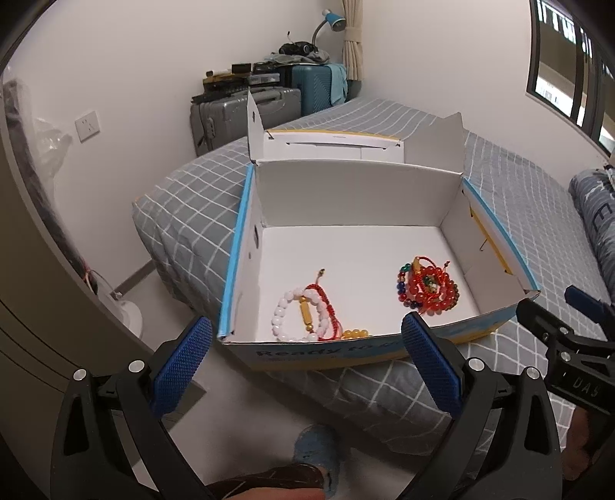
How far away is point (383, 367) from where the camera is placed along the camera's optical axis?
23.5 centimetres

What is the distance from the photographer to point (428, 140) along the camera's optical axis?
1.328ft

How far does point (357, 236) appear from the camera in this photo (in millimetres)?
367

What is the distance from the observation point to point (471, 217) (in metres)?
0.30

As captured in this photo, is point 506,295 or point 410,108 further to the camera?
point 410,108

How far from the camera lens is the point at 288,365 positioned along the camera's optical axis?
0.643ft

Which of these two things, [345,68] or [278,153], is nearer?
[278,153]

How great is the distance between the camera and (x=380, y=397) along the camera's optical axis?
8.96 inches

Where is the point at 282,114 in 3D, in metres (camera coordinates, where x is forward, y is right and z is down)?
(0.874, -0.097, -0.586)

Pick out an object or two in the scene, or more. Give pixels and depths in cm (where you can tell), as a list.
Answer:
- open cardboard box (357, 184): 32.3 cm
- white bead bracelet (286, 312)

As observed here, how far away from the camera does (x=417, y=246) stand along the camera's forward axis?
0.36 meters

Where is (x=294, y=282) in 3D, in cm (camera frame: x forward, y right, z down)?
(30.9, -1.4, 4.0)

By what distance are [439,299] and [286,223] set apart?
256 millimetres

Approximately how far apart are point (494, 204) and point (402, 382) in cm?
61.8

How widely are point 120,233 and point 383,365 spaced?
1.03 m

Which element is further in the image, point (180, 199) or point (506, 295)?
point (180, 199)

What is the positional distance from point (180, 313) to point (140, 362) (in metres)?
0.92

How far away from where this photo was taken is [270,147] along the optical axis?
48.9 cm
